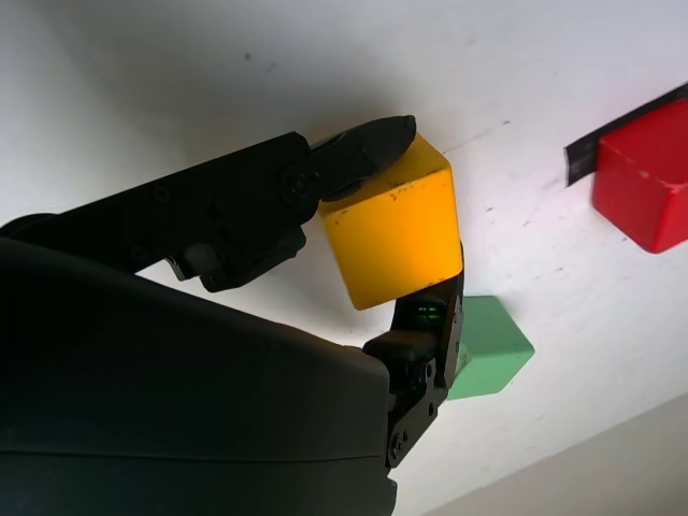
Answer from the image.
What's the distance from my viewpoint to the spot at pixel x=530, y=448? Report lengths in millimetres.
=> 566 mm
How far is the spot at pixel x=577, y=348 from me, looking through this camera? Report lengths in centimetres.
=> 38.5 cm
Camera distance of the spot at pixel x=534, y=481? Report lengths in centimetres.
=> 62.0 cm
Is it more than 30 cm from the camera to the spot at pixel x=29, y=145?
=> no
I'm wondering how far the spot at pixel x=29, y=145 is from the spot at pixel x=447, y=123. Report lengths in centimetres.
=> 15.4 cm
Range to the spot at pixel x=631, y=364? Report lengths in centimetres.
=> 45.2 cm
